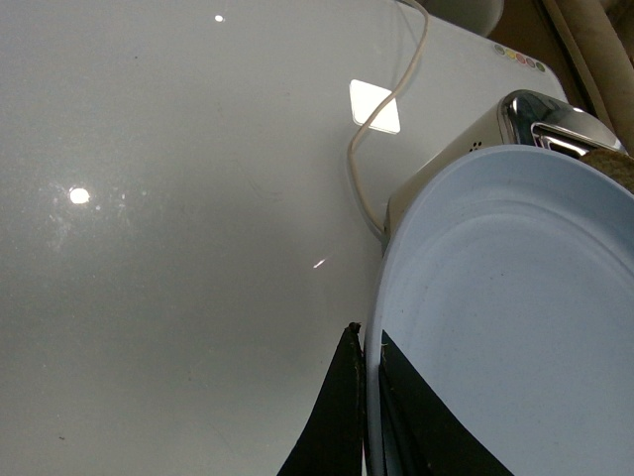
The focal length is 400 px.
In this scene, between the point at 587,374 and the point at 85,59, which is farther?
the point at 85,59

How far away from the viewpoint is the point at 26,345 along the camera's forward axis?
26.2 centimetres

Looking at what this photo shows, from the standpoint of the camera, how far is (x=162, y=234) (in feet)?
1.084

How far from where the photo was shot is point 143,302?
0.303m

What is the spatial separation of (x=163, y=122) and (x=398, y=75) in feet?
1.141

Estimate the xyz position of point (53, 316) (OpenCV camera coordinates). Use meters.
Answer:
(-0.185, 0.051, 0.275)

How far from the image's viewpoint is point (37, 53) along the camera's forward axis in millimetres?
349

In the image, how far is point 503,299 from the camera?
0.147 meters

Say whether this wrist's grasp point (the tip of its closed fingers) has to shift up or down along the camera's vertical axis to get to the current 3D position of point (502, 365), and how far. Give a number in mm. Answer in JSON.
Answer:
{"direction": "down", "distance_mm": 20}

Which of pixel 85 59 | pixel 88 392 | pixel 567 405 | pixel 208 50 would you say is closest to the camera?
pixel 567 405

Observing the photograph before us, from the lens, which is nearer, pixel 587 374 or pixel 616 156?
pixel 587 374

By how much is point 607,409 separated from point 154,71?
436mm

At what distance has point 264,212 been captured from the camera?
0.381 meters

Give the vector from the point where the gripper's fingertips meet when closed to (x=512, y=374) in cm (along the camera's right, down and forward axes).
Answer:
(5.8, 2.3, 3.3)

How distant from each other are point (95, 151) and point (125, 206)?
57 millimetres

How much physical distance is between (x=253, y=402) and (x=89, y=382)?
0.117m

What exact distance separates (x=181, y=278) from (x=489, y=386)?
0.257 m

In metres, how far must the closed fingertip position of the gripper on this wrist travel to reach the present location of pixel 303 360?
0.251

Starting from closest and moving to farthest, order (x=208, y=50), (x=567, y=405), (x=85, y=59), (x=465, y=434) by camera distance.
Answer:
(x=465, y=434) → (x=567, y=405) → (x=85, y=59) → (x=208, y=50)

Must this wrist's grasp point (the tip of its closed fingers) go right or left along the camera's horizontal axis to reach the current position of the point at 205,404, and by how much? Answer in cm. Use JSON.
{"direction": "left", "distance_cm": 9.2}

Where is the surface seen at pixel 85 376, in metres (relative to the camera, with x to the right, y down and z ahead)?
(-0.159, 0.091, 0.270)

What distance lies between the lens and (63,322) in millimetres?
276

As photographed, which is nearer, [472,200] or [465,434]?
[465,434]

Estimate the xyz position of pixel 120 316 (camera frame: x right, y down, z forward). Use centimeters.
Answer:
(-14.6, 5.4, 29.2)

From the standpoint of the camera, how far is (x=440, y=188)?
12.6 centimetres

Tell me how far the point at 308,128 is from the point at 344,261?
0.162 m

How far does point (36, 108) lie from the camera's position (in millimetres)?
329
